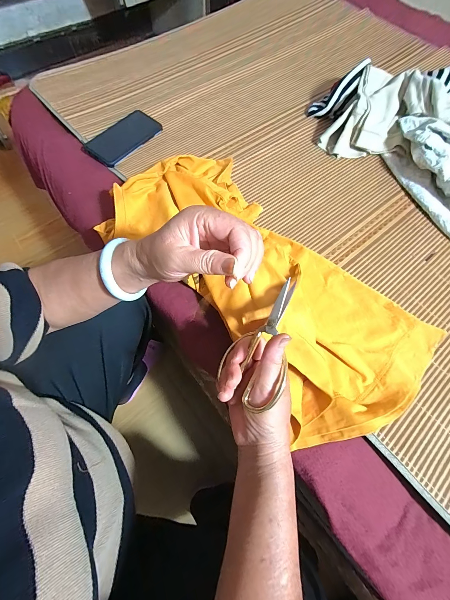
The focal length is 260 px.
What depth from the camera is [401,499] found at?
0.310 m

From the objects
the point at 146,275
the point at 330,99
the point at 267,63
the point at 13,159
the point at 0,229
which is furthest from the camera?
the point at 13,159

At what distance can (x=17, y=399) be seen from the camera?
24.4 cm

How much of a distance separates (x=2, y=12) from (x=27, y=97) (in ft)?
4.379

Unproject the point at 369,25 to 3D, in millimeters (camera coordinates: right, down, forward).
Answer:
(427, -810, 749)

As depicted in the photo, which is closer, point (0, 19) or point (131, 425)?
point (131, 425)

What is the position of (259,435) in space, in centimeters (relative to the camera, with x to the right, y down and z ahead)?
(3.4, 13.3, 25.4)

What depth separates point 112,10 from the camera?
52.45 inches

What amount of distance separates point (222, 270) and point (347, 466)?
0.292 metres

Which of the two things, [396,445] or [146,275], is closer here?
[146,275]

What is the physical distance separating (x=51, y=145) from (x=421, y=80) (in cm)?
77.2

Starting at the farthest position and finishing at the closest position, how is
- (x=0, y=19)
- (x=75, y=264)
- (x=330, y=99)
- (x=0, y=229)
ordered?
(x=0, y=19)
(x=0, y=229)
(x=330, y=99)
(x=75, y=264)

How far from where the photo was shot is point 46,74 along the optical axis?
620 mm

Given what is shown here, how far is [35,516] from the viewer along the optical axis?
0.659 feet

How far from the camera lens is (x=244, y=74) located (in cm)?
65.4

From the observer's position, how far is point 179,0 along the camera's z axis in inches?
49.86

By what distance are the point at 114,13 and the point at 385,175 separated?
179.2 centimetres

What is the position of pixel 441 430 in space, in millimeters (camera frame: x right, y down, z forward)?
(277, 167, 334)

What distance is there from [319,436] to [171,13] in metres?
1.993

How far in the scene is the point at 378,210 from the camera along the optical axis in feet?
1.597

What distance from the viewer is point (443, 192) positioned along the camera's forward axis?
0.481 metres

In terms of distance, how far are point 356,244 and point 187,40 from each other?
761mm

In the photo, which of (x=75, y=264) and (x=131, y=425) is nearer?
(x=75, y=264)
